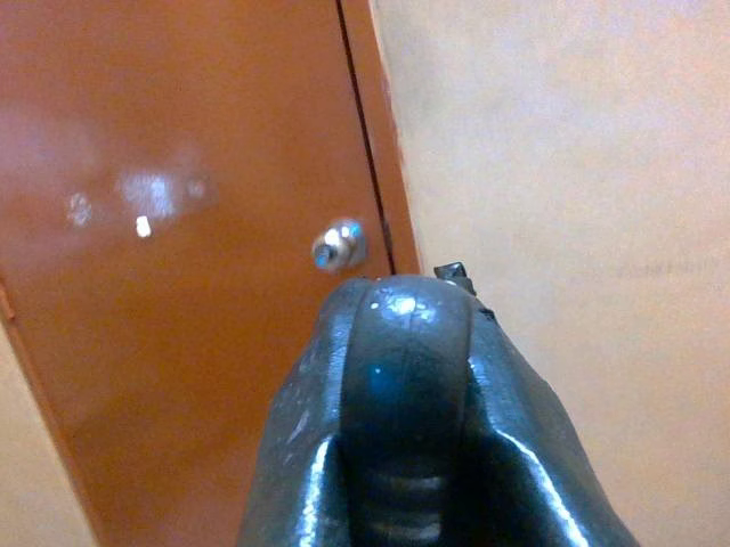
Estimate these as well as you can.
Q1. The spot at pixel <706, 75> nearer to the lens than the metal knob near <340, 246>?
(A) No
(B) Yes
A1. (B)

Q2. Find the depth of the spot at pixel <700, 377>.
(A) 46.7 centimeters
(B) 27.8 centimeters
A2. (A)

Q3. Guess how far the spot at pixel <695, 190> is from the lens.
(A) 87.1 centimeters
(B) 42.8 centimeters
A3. (B)

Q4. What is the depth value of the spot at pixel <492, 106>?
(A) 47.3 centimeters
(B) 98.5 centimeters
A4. (A)

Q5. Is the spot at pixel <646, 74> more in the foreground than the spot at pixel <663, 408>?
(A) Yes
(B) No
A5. (A)

